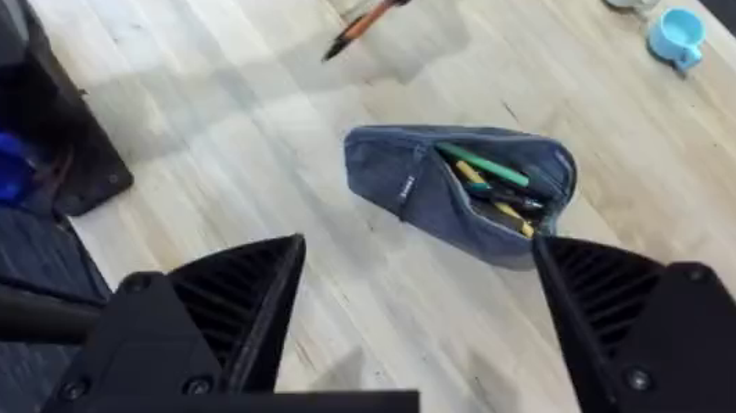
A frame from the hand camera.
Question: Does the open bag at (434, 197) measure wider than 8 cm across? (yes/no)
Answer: yes

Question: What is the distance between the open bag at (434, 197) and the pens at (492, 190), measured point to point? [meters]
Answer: roughly 0.060 m

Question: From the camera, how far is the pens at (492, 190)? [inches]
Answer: roughly 19.8 in

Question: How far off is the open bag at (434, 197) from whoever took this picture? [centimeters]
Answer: roughly 49.1 cm

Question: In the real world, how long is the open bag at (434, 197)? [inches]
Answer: roughly 8.9 in

